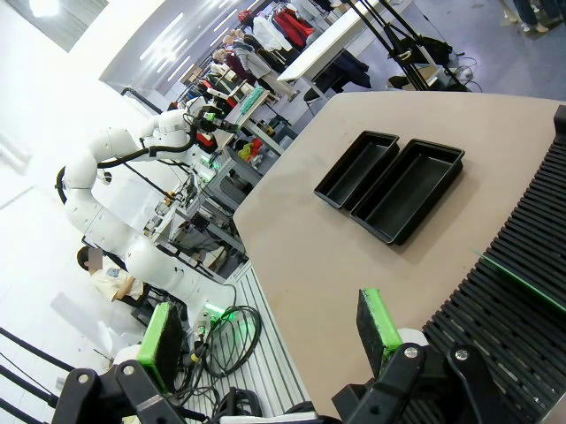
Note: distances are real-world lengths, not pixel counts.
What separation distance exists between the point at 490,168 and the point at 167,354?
478 millimetres

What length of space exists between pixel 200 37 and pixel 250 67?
2.281 m

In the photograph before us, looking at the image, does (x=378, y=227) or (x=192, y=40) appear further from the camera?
(x=192, y=40)

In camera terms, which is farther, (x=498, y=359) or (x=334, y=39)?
(x=334, y=39)

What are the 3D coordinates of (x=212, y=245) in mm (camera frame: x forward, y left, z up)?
(3316, 750, -278)

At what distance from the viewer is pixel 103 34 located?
3.049 m

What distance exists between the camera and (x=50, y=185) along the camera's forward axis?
3409 millimetres

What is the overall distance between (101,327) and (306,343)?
106.6 centimetres

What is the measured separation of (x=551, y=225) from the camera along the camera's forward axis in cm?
26.9

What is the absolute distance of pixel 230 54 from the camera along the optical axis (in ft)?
15.569

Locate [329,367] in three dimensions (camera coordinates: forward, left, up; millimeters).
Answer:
(429, -66, -217)

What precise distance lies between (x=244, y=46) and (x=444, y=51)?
11.095ft

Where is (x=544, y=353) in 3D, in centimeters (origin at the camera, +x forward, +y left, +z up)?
(20.7, -24.1, -12.5)

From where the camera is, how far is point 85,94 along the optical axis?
3.260 metres

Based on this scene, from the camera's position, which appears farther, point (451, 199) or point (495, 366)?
point (451, 199)

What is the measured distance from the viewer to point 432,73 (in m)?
1.897

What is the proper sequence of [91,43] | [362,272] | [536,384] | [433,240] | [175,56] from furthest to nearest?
[175,56] > [91,43] > [362,272] > [433,240] > [536,384]

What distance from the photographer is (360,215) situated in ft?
1.844

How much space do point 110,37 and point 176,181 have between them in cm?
213.3

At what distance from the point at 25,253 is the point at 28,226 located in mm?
412

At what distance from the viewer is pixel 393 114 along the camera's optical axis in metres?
0.713

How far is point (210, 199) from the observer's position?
286.8 centimetres

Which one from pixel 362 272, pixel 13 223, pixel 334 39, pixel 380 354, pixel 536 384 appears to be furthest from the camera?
pixel 13 223
